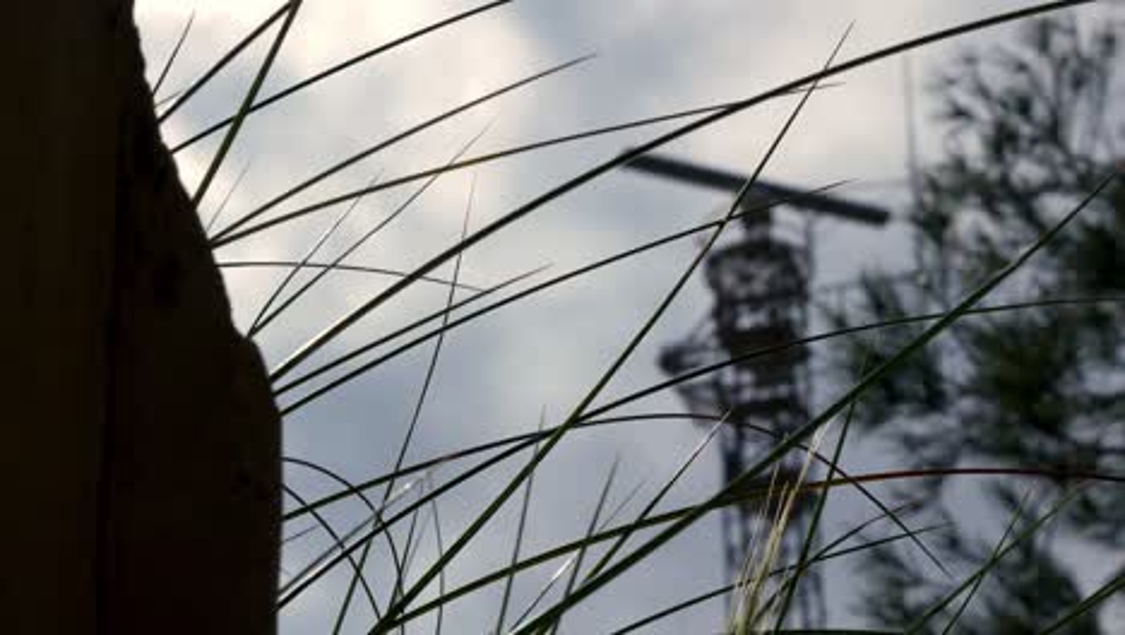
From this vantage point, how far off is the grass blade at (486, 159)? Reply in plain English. Seen from the camera, the grass blade at (486, 159) lies at a depth of 1.33 meters.
